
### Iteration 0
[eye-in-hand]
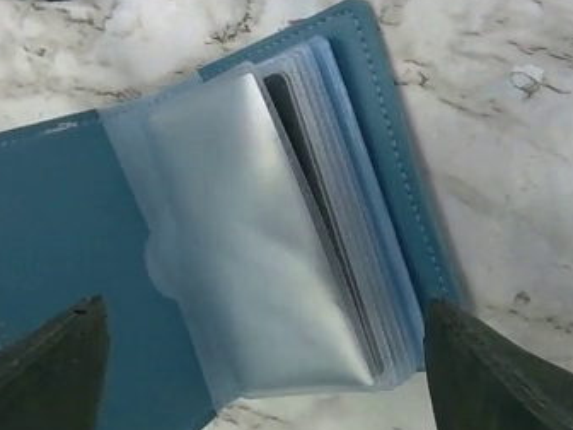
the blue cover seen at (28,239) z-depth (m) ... 0.177
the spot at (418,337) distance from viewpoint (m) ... 0.184
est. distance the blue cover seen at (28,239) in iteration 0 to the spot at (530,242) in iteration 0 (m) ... 0.130

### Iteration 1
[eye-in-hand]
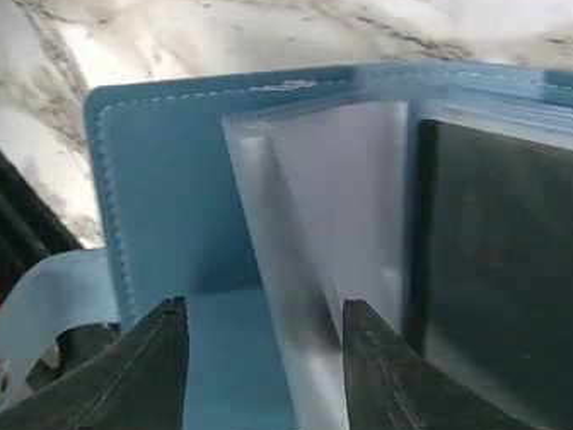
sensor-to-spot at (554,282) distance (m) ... 0.128
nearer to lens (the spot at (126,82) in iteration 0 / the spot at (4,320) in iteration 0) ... spot at (4,320) in iteration 0

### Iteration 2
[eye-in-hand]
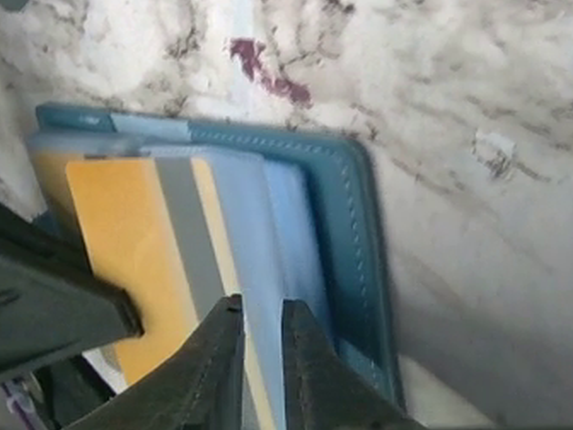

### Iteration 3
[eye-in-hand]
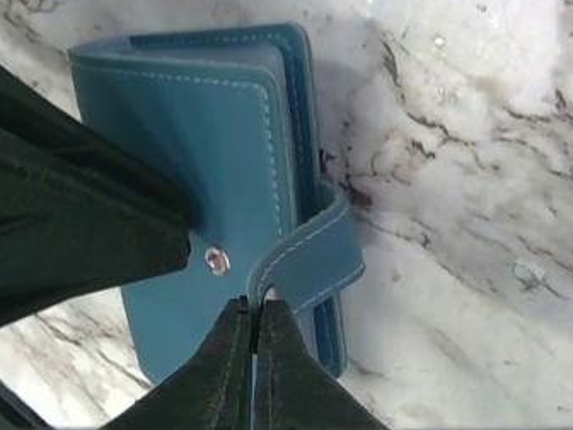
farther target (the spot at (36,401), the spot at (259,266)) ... spot at (36,401)
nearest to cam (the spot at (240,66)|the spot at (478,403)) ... spot at (240,66)
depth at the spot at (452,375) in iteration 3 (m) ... 0.180
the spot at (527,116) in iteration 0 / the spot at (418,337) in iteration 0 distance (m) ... 0.066
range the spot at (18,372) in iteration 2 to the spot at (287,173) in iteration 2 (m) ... 0.120
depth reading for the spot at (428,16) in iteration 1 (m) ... 0.148
